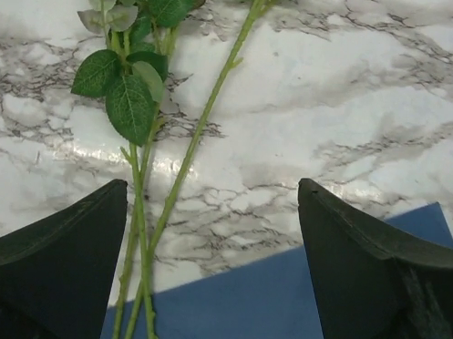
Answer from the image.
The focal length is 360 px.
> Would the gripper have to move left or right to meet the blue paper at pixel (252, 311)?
right
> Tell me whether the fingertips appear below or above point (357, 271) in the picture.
above
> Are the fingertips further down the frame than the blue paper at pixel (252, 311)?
no
